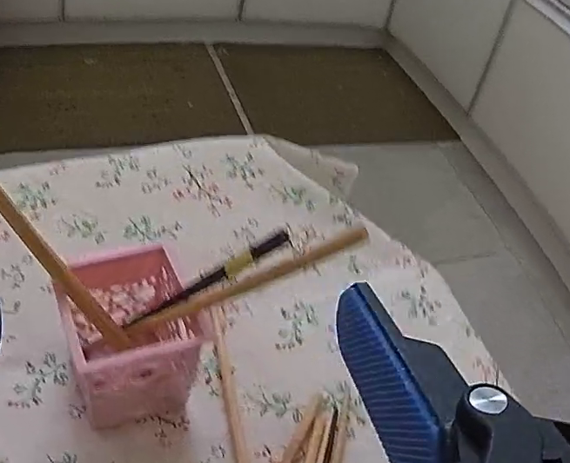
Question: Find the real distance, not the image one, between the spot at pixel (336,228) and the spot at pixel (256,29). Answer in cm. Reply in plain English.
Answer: The distance separating the spot at pixel (336,228) and the spot at pixel (256,29) is roughly 86.1 cm.

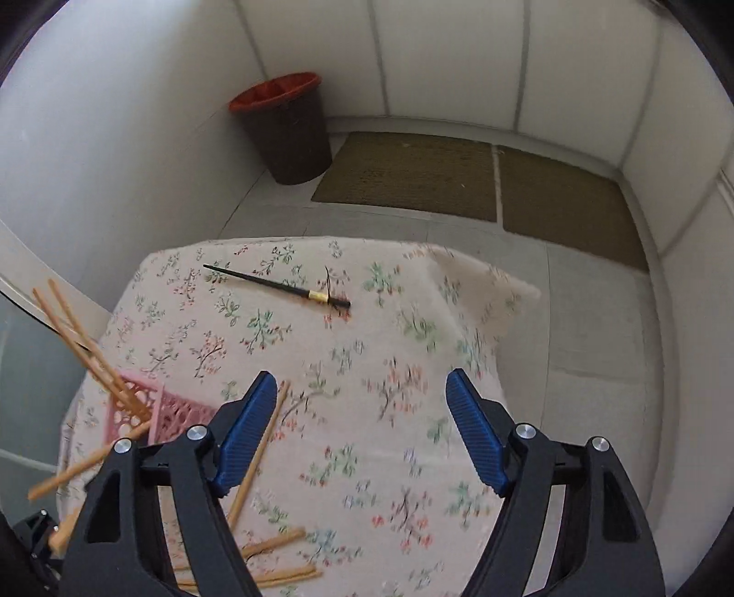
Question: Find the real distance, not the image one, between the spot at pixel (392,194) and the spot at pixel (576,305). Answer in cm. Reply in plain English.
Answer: The distance separating the spot at pixel (392,194) and the spot at pixel (576,305) is roughly 52.7 cm.

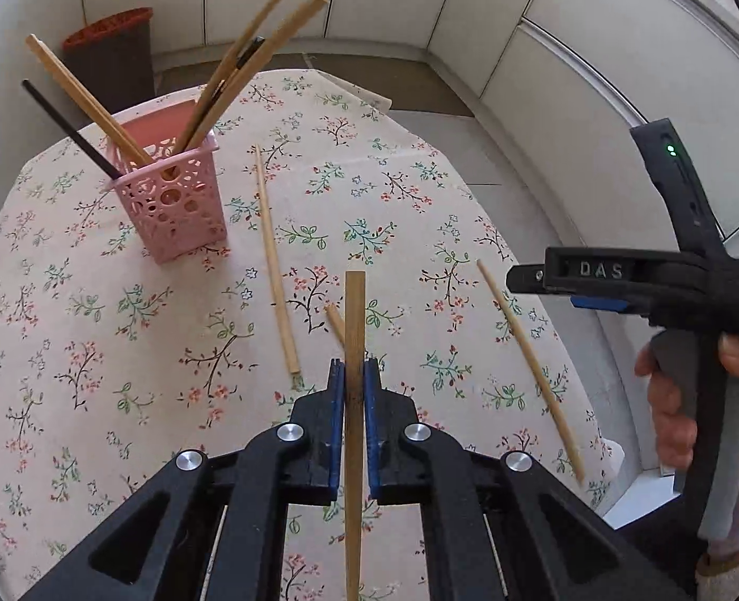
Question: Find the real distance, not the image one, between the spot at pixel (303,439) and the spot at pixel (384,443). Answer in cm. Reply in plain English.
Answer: The distance separating the spot at pixel (303,439) and the spot at pixel (384,443) is roughly 2.1 cm.

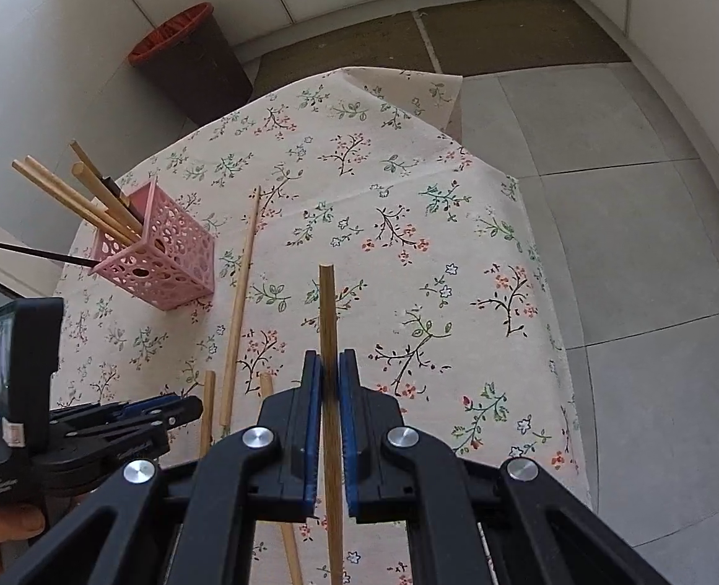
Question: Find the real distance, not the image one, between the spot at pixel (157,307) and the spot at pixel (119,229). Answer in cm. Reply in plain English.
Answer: The distance separating the spot at pixel (157,307) and the spot at pixel (119,229) is roughly 8.9 cm.

